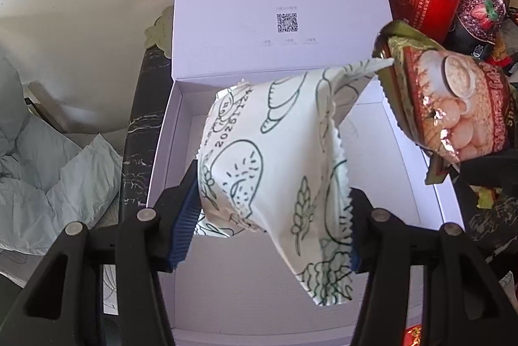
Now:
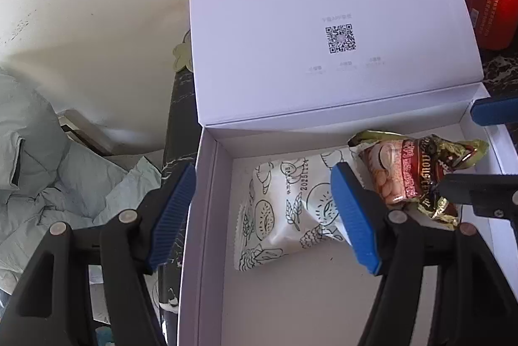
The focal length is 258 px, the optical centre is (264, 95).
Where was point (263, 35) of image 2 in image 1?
[230, 15]
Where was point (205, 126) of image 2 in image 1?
[176, 79]
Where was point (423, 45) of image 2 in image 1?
[350, 34]
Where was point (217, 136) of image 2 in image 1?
[184, 90]
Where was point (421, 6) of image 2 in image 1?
[352, 6]
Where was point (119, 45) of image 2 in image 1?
[94, 22]
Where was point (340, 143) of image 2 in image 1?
hidden
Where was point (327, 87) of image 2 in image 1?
[273, 56]
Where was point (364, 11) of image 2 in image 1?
[307, 5]
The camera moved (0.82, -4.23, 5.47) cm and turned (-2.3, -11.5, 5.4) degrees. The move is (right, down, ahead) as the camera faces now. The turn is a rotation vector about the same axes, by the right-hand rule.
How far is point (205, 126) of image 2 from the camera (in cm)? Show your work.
Same point in image 1: (176, 79)
Lens distortion: small
Without the rotation = (176, 79) rotated by (2.3, 11.5, -5.4) degrees = (229, 75)
Parallax in y = 75 - 126 = -51 px
Pixels from centre = 75 - 95 = -20 px
Depth = (focal length * move down - pixels from centre * move ahead) / parallax = (258 * (-4.23) - (-20) * 5.47) / (-51) = (-1091.34 - (-109.4)) / (-51) = -981.94 / (-51) = 19.3 cm
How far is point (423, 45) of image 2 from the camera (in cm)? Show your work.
Same point in image 1: (350, 34)
Lens distortion: too large to triangulate
Estimated depth ~ 15.5 cm
